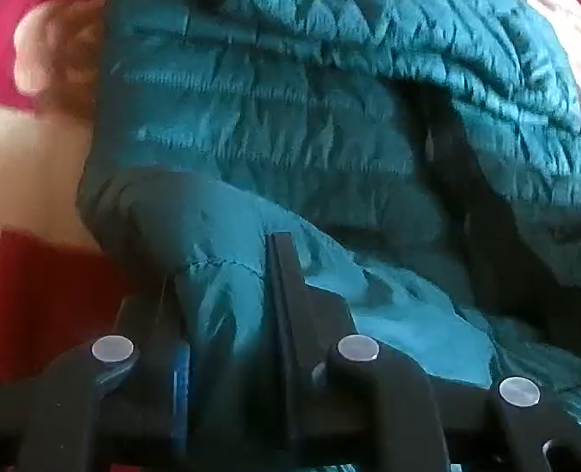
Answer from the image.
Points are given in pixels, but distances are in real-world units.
<question>Measure point x=390, y=51 to point x=334, y=348, straight line. Tell me briefly.</question>
<answer>Looks like 306 millimeters.</answer>
<question>Who is nearer to the camera, point x=135, y=142 or point x=390, y=51? Answer in a sentence.</question>
<answer>Point x=135, y=142 is closer to the camera.</answer>
<question>Estimate depth: point x=471, y=420. Tell me briefly.</question>
<answer>Roughly 76 millimeters.</answer>
<question>Depth of point x=139, y=104 minus depth of point x=334, y=348? Answer in a sentence.</question>
<answer>I'd say 179 millimeters.</answer>
